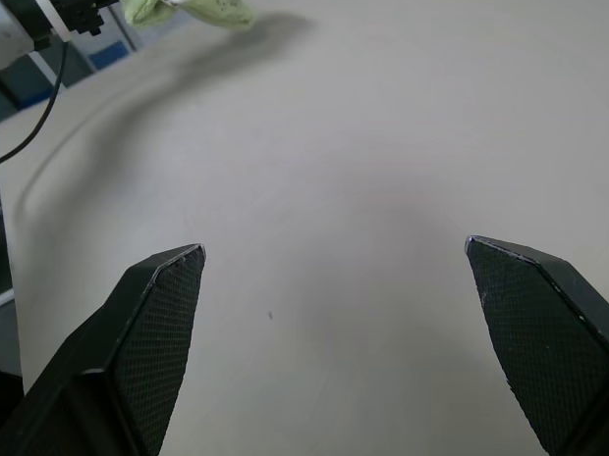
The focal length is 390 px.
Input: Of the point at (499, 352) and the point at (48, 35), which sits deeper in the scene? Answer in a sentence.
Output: Of the point at (499, 352) and the point at (48, 35), the one farther from the camera is the point at (48, 35).
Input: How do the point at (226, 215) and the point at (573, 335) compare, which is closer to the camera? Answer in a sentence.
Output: Comparing the point at (226, 215) with the point at (573, 335), the nearer to the camera is the point at (573, 335).
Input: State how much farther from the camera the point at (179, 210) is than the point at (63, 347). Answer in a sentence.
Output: The extra depth of the point at (179, 210) over the point at (63, 347) is 243 millimeters.
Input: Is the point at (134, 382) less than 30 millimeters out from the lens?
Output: No
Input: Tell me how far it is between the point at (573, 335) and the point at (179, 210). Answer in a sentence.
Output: The 3D distance between the point at (573, 335) and the point at (179, 210) comes to 280 millimeters.
